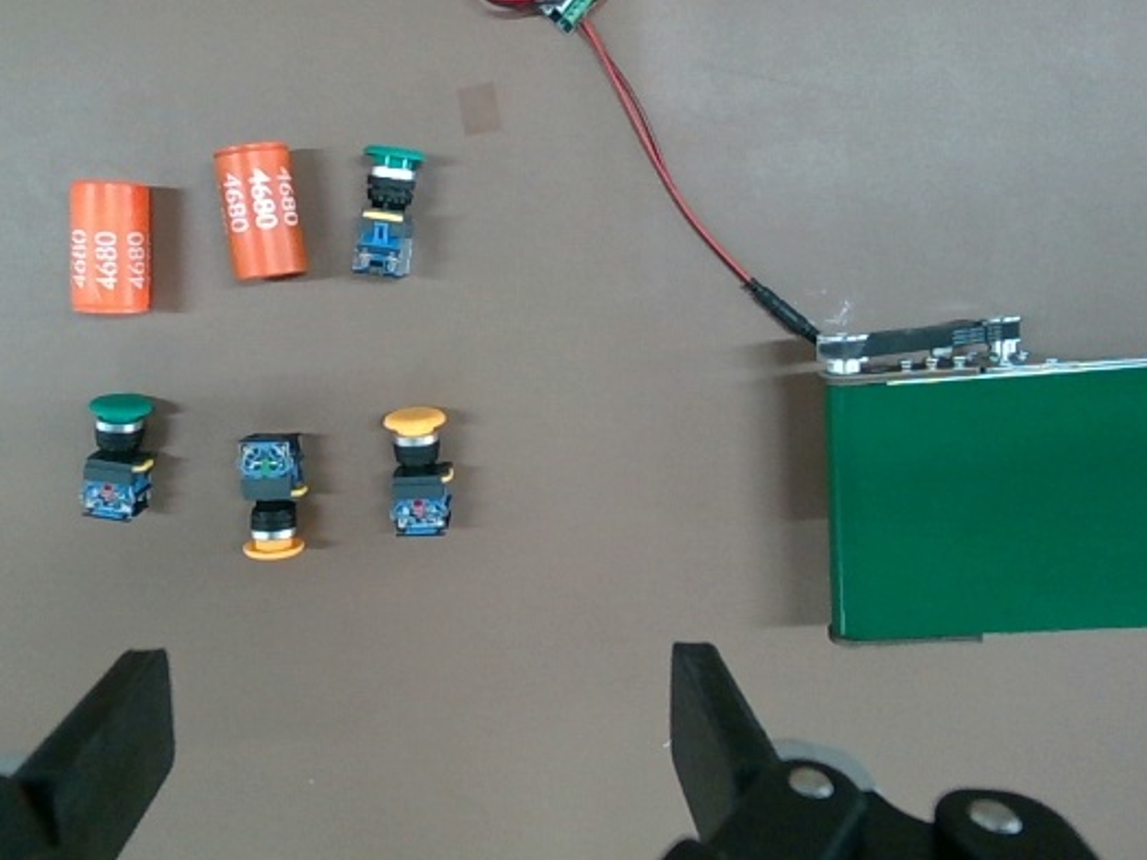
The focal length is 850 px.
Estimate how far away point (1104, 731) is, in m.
0.545
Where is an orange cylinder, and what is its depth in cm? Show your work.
Pixel: (265, 248)
Opposite edges: (249, 145), (271, 276)
Size in the image = √((271 - 249)² + (276 - 145)²) = 133 px
Actual size ≈ 8.0 cm
Distance from the camera = focal length · actual size / size in the image = 850 · 8.0 / 133 = 51.1 cm
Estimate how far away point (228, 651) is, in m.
0.586
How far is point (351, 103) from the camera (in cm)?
53.8
